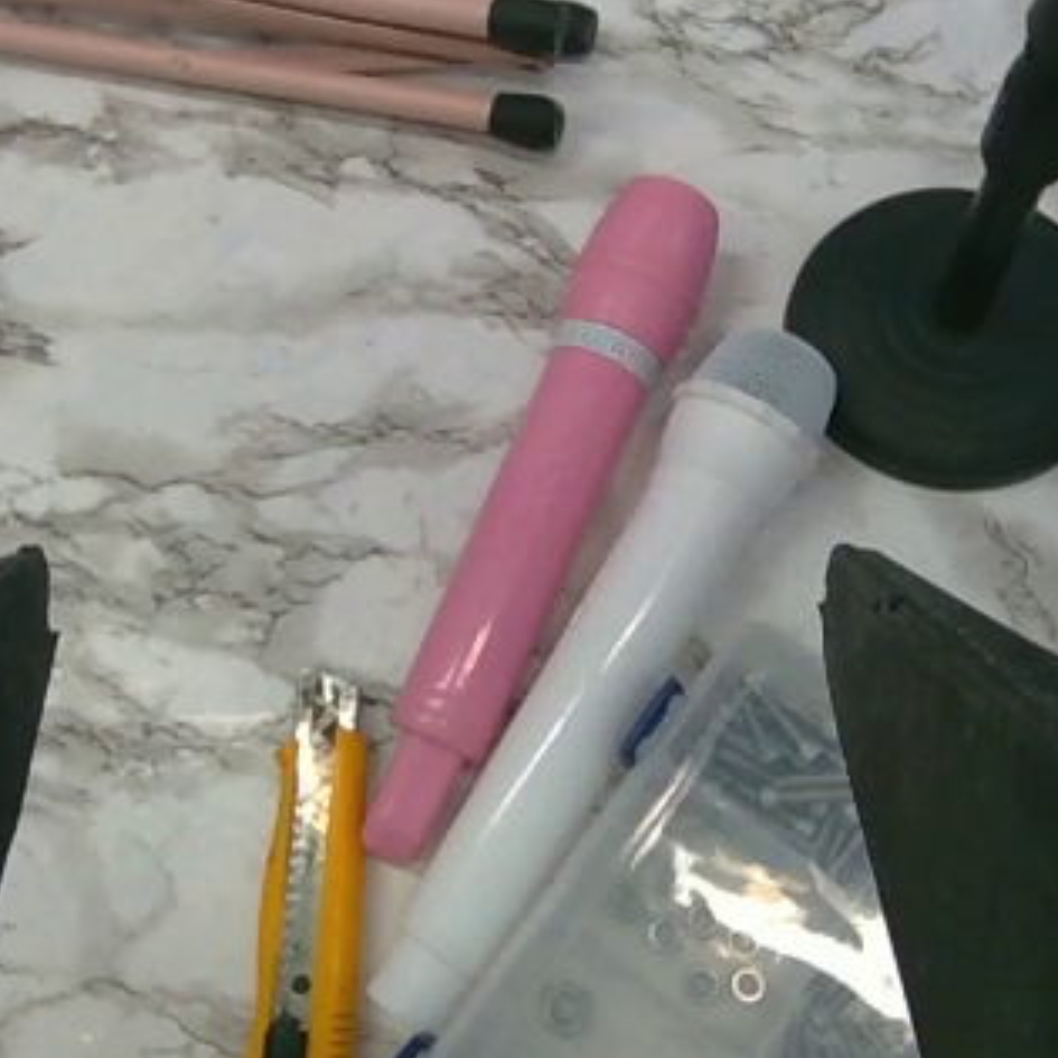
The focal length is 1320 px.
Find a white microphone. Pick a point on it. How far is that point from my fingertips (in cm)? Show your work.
Where the fingertips would meet: at (432, 582), depth ≈ 14.9 cm
White microphone: at (747, 431), depth ≈ 40.0 cm
Ahead = object depth − fingertip depth = 40.0 − 14.9 = 25.1 cm
Right of the fingertips ≈ 8.6 cm
Down from the fingertips ≈ -1.3 cm
Total distance = √(ahead² + right² + down²) = √(25.1² + 8.6² + (-1.3)²) = 26.6 cm
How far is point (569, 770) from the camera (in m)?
0.377
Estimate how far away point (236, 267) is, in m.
0.502
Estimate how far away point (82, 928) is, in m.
0.407
